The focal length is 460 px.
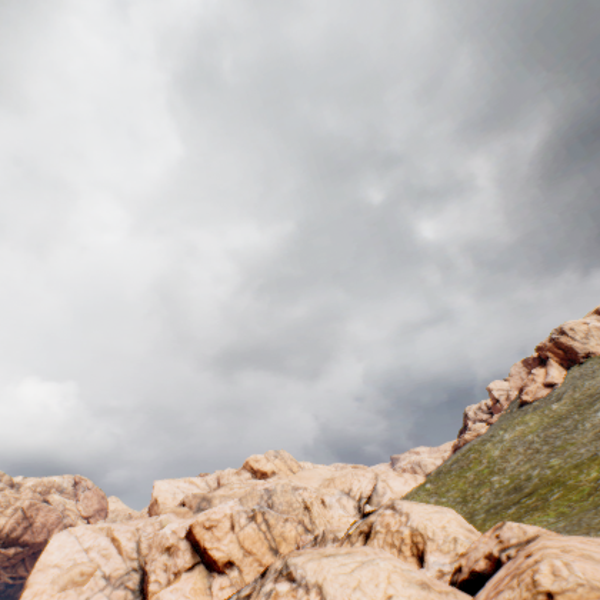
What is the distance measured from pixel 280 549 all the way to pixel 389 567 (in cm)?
5419

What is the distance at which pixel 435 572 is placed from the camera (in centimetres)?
2554

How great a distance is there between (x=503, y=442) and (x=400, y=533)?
56.8 m

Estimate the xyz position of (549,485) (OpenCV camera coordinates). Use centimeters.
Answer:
(2554, 1938, 4692)

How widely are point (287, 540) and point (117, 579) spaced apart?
92.2 ft

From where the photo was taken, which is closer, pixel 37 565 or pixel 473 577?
pixel 473 577

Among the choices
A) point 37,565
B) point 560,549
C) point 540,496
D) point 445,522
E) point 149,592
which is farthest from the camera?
point 37,565

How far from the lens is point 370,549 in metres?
19.7

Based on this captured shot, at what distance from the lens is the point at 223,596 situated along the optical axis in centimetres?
5937

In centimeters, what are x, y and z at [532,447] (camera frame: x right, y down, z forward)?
(3618, 2367, 7166)

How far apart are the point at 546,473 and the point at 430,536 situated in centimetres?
3563

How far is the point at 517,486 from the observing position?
58214 mm

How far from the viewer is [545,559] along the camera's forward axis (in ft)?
42.5

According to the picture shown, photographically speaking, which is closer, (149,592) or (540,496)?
(540,496)

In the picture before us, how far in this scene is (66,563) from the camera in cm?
6905

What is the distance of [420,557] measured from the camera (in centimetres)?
2787

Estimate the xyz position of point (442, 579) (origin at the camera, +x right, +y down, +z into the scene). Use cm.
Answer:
(769, 1538, 2434)

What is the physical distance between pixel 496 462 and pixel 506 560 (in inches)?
2411

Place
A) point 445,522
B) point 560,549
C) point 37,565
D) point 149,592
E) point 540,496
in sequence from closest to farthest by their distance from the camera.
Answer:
point 560,549
point 445,522
point 540,496
point 149,592
point 37,565

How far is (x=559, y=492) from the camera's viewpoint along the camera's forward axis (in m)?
43.2

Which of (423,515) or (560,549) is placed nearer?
(560,549)

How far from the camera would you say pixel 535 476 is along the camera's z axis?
57800 millimetres

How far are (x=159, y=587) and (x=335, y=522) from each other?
28.7m
